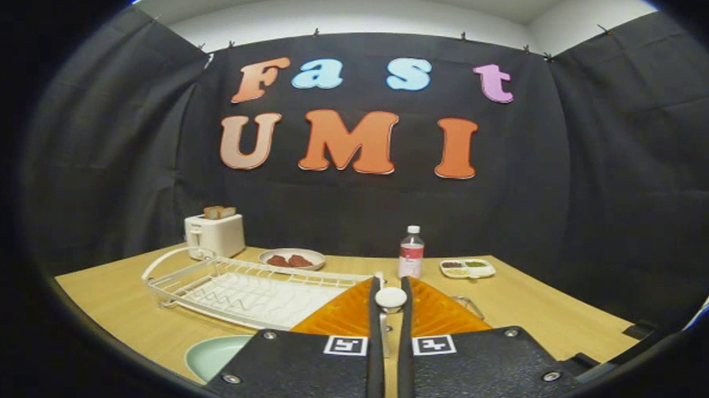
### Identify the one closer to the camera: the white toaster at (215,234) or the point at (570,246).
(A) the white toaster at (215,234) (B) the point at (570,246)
(A) the white toaster at (215,234)

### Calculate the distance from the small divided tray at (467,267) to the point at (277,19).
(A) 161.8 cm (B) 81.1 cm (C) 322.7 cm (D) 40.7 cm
(A) 161.8 cm

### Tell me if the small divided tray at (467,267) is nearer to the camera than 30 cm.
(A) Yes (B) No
(B) No

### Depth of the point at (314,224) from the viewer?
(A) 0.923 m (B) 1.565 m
(A) 0.923 m

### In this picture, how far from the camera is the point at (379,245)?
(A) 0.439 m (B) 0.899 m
(B) 0.899 m

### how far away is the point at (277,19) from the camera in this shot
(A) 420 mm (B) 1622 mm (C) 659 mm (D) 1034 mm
(D) 1034 mm

